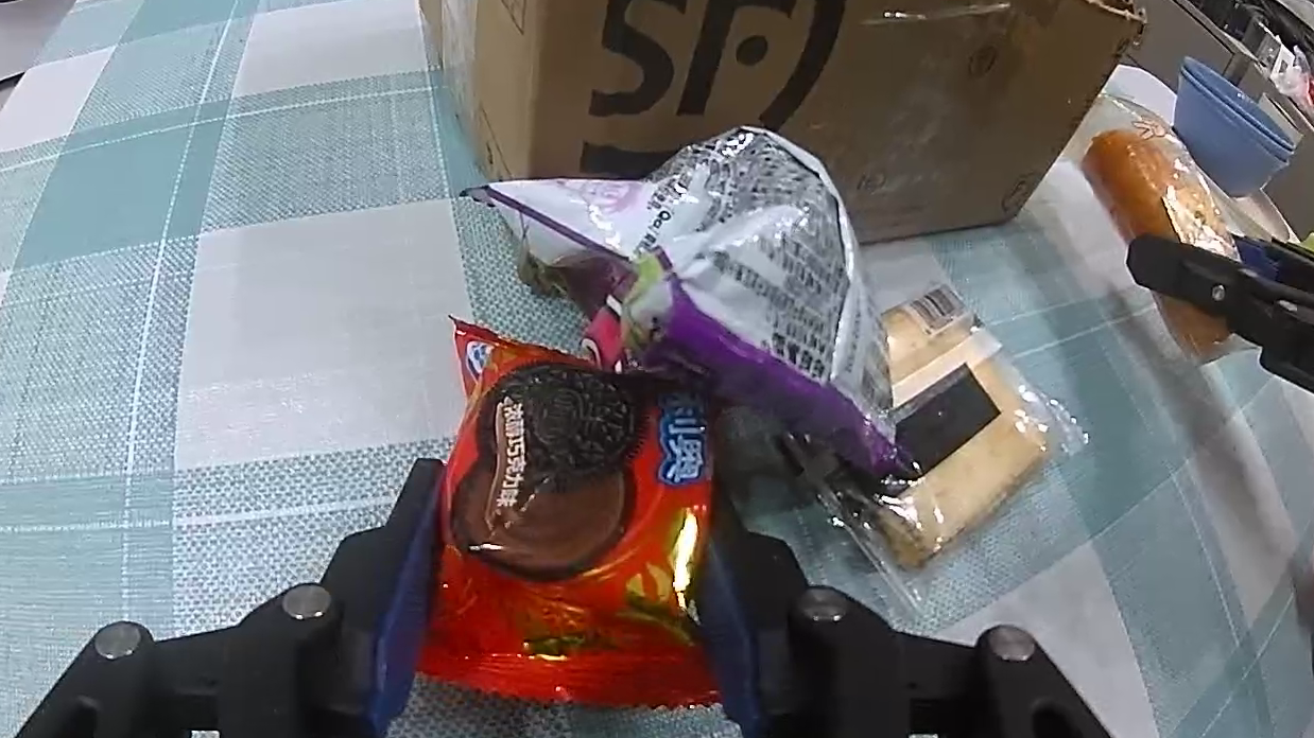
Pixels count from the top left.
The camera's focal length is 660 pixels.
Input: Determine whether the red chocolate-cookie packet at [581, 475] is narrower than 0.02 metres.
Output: no
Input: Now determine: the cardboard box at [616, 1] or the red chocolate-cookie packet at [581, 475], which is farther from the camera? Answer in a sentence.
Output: Comparing the red chocolate-cookie packet at [581, 475] and the cardboard box at [616, 1], the more distant object is the cardboard box.
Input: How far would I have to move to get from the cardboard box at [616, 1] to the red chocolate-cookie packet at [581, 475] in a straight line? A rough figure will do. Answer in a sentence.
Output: Measured in 3D, the distance from the cardboard box at [616, 1] to the red chocolate-cookie packet at [581, 475] is 10 centimetres.
